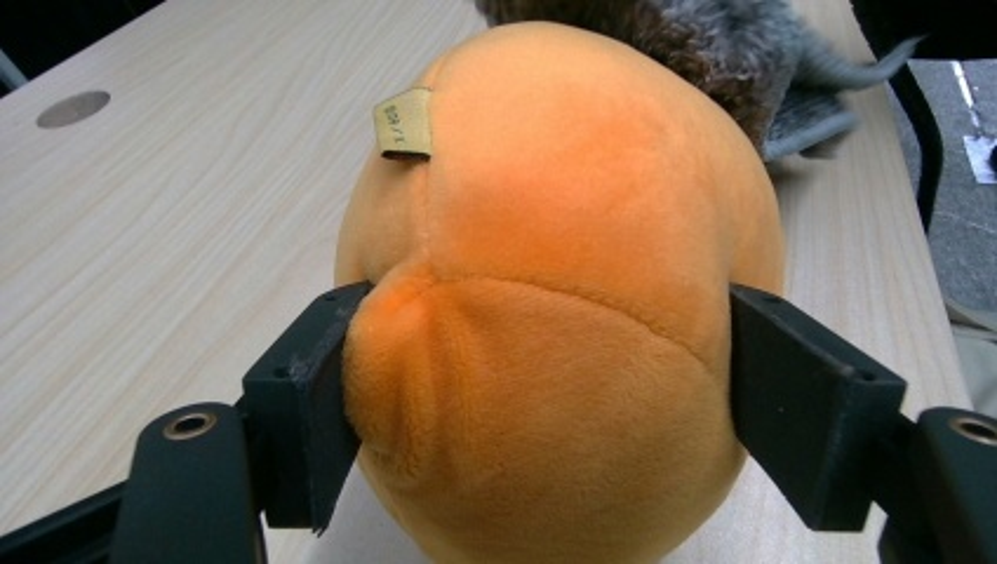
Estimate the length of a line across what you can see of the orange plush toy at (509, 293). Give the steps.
Actual size ≈ 5.7 cm
Opposite edges: (372, 293), (727, 293)
Size in the image = 727 − 372 = 355 px
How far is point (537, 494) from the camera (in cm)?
7.5
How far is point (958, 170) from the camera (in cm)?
114.2
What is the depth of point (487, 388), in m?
0.073
